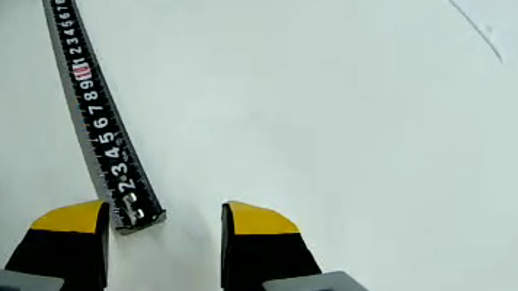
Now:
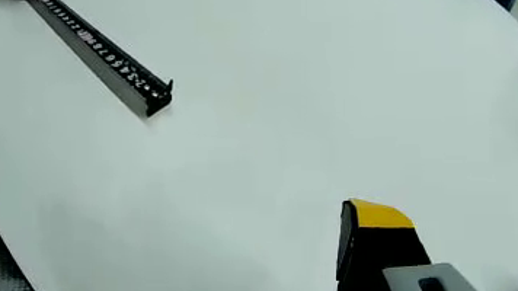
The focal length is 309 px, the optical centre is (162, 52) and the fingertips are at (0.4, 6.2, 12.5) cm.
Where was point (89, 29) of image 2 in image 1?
[91, 61]
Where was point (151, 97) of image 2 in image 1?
[135, 217]
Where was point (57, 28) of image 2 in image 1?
[56, 44]
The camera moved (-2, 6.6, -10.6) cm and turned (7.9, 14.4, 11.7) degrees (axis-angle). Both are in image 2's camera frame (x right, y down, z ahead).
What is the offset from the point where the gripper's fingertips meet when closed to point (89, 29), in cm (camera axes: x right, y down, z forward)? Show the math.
In image 1: (91, 61)
Lens distortion: small
Without the rotation = (91, 61) rotated by (-7.9, -14.4, -11.7) degrees = (9, 132)
Shift in y = 132 - 29 = 103 px
Pixels from centre = 132 - 52 = 80 px
Depth = (focal length * move down - pixels from centre * move ahead) / shift = (309 * 6.6 - 80 * (-10.6)) / 103 = (2039.4 - (-848)) / 103 = 2887.4 / 103 = 28.0 cm
Right of the camera: about -6.8 cm
Down from the camera: about -2.1 cm
Offset = (right, down, depth) - fingertips = (-6.8, -2.1, 28.0) - (0.4, 6.2, 12.5) = (-7.2, -8.3, 15.5) cm
If I closed now, would that point be between the fingertips? no
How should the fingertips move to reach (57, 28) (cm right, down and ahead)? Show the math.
In image 1: (56, 44)
Lens distortion: small
Without the rotation = (56, 44) rotated by (-7.9, -14.4, -11.7) degrees = (-37, 122)
Shift in x = -37 - 57 = -94 px
Pixels from centre = -37 - 162 = -199 px
Depth = (focal length * move right - pixels from centre * move ahead) / shift = (309 * (-2) - (-199) * (-10.6)) / (-94) = (-618 - 2109.4) / (-94) = -2727.4 / (-94) = 29.0 cm
Right of the camera: about -10.3 cm
Down from the camera: about -2.3 cm
Offset = (right, down, depth) - fingertips = (-10.3, -2.3, 29.0) - (0.4, 6.2, 12.5) = (-10.7, -8.5, 16.5) cm
If I closed now, would that point be between the fingertips? no
